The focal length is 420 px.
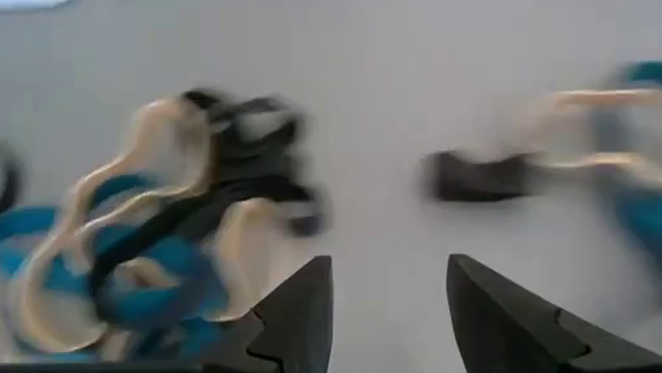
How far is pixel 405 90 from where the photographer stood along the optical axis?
25.7 cm

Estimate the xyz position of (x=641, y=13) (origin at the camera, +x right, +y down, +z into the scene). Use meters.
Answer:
(0.191, -0.106, 0.252)

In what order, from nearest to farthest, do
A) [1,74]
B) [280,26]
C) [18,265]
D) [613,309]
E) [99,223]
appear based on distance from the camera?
1. [613,309]
2. [99,223]
3. [18,265]
4. [280,26]
5. [1,74]

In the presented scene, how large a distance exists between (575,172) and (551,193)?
1.8 cm

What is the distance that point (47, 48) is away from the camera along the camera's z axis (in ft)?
1.084

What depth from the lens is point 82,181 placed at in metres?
0.235

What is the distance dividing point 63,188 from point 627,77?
0.337 meters

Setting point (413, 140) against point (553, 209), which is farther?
point (413, 140)

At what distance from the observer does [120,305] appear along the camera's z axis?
0.636ft

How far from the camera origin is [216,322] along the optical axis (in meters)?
0.198

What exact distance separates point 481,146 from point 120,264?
197mm

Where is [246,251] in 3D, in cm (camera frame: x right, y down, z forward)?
(-4.5, 3.5, 22.9)

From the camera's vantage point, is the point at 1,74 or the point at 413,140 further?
the point at 1,74

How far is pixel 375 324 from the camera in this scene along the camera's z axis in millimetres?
201

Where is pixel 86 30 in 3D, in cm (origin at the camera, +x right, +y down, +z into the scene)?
(-18.4, -11.8, 33.2)

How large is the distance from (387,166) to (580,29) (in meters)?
0.149

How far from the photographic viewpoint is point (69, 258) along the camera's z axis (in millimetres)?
233

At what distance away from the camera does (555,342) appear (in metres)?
0.061

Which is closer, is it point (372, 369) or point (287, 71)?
point (372, 369)

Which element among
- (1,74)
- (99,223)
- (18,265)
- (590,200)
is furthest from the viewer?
(1,74)

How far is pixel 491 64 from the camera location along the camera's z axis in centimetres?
25.5

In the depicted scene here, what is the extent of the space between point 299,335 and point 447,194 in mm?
166

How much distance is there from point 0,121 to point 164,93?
0.120 meters
